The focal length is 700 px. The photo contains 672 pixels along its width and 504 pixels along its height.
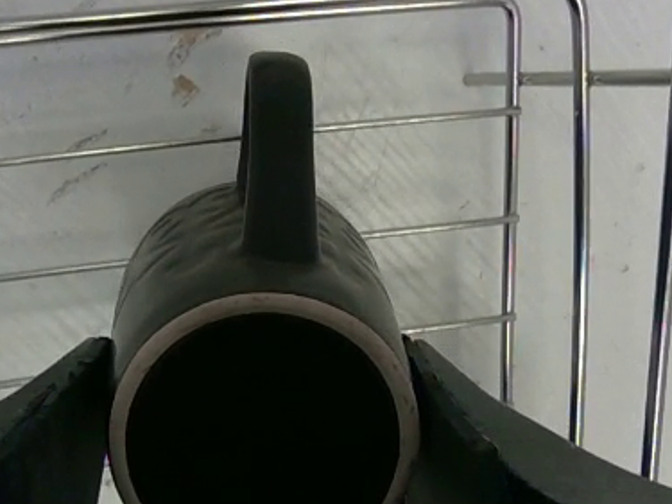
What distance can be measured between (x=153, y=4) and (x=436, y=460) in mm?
142

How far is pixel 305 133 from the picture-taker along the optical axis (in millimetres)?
129

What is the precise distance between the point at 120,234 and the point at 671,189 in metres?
0.142

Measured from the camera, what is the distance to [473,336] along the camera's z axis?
231 mm

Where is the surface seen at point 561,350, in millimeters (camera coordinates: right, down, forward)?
(75, 33, 238)

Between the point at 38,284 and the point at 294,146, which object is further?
the point at 38,284

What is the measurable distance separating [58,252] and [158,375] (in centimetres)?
10.2

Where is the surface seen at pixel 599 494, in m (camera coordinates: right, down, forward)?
(0.028, 0.026, 0.075)

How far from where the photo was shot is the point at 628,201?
22.9 centimetres

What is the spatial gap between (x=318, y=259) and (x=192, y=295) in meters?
0.022

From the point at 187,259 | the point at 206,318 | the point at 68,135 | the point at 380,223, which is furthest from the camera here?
the point at 380,223

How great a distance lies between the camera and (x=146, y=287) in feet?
0.419

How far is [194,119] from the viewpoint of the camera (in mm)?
198

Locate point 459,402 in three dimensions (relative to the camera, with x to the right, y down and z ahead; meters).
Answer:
(0.019, 0.023, 0.109)

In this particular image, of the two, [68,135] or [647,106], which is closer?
[68,135]

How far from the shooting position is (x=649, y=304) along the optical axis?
0.787 ft

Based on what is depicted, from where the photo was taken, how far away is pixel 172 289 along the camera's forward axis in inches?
4.58

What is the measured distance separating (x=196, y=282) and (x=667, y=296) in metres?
0.099

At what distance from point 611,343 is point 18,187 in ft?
0.641

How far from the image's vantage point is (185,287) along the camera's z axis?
11.4 centimetres

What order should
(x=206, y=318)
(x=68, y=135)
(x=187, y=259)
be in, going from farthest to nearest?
(x=68, y=135)
(x=187, y=259)
(x=206, y=318)

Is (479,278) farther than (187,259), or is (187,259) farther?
(479,278)

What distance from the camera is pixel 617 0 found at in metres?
0.213
